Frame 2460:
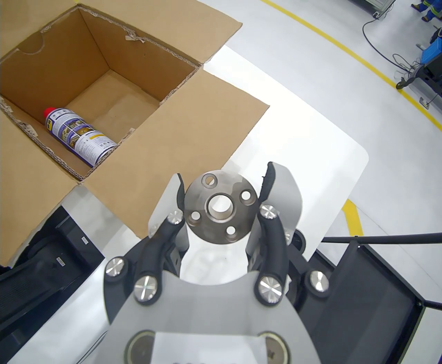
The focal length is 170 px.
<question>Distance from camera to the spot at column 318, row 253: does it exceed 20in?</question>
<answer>yes</answer>
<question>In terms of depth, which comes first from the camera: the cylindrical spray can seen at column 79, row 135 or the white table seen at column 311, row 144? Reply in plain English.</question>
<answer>Between the cylindrical spray can seen at column 79, row 135 and the white table seen at column 311, row 144, the lens is nearest to the cylindrical spray can.</answer>
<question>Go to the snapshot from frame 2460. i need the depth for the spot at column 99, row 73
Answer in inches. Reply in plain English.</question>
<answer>The spot at column 99, row 73 sits 16.1in from the camera.</answer>
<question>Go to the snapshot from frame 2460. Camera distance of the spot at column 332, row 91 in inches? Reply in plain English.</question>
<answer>From the look of it, the spot at column 332, row 91 is 53.0in from the camera.</answer>
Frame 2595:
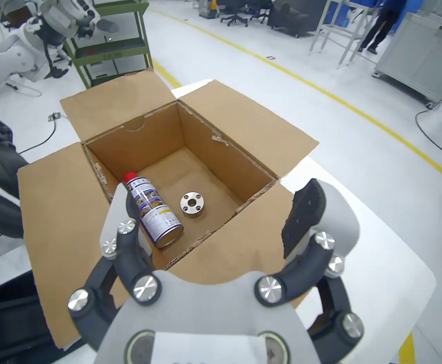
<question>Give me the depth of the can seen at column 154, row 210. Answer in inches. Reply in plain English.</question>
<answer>The can seen at column 154, row 210 lies at roughly 13.3in from the camera.</answer>
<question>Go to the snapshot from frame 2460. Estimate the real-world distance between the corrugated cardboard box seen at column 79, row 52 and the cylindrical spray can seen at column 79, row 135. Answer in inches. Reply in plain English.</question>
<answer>Measured in 3D, the distance from the corrugated cardboard box seen at column 79, row 52 to the cylindrical spray can seen at column 79, row 135 is 8.3in.</answer>
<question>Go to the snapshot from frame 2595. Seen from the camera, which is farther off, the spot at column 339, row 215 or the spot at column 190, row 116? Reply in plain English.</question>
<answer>Of the spot at column 339, row 215 and the spot at column 190, row 116, the more remote from the camera is the spot at column 190, row 116.</answer>
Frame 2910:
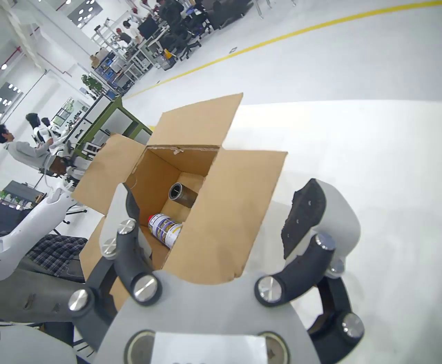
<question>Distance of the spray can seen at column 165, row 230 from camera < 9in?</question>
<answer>no</answer>
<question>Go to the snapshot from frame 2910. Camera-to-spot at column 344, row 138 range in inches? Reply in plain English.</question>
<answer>Measured from the camera, the spot at column 344, row 138 is 12.8in away.</answer>
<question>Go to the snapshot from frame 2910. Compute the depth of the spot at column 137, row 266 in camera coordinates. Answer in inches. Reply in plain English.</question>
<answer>From the lens, the spot at column 137, row 266 is about 2.6in away.</answer>
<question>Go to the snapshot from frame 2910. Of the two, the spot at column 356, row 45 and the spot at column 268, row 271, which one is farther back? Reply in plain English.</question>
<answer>Between the spot at column 356, row 45 and the spot at column 268, row 271, the more distant from the lens is the spot at column 356, row 45.</answer>
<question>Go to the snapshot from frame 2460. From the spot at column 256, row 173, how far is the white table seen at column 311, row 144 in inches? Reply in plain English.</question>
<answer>The vector from the spot at column 256, row 173 to the white table seen at column 311, row 144 has a length of 6.7in.</answer>
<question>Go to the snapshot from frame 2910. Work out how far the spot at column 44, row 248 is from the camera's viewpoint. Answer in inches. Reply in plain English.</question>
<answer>The scene depth at the spot at column 44, row 248 is 29.2in.</answer>
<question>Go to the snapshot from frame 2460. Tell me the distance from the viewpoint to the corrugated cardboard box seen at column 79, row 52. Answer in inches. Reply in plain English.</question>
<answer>The depth of the corrugated cardboard box seen at column 79, row 52 is 13.4in.</answer>
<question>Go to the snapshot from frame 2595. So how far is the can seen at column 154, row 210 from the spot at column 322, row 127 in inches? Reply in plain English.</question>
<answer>The actual distance between the can seen at column 154, row 210 and the spot at column 322, row 127 is close to 71.7in.</answer>
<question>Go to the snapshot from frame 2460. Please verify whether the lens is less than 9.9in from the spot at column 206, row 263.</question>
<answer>no</answer>
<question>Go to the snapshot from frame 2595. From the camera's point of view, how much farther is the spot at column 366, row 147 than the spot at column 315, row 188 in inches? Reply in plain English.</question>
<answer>The additional distance from the camera to the spot at column 366, row 147, beyond the spot at column 315, row 188, is 53.3in.</answer>
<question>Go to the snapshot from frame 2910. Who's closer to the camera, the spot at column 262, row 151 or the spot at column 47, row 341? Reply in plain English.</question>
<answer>Of the spot at column 262, row 151 and the spot at column 47, row 341, the one in front from the camera's view is the spot at column 262, row 151.</answer>
